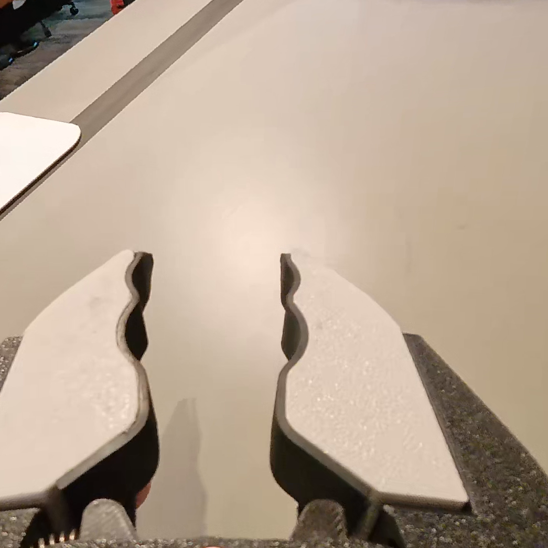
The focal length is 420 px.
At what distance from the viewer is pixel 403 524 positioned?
2.38 inches

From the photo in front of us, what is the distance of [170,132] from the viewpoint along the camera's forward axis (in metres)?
0.336

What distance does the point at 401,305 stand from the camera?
203 millimetres

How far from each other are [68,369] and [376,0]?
17.63 inches

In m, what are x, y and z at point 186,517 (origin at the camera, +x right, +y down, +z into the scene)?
(-0.034, 0.093, 0.156)

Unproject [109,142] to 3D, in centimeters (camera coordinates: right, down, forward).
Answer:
(-14.0, -11.0, 34.3)

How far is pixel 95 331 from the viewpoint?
0.088 meters

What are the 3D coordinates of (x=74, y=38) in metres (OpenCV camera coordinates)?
(-1.576, -1.844, 3.179)

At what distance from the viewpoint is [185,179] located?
0.293m

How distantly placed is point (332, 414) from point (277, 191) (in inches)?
8.16

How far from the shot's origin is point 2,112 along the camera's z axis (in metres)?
0.415

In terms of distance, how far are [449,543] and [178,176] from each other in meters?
0.275

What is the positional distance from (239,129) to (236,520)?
26.0 centimetres

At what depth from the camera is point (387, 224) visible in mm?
237

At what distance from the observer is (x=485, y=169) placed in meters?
0.250

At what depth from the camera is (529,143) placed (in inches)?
10.15
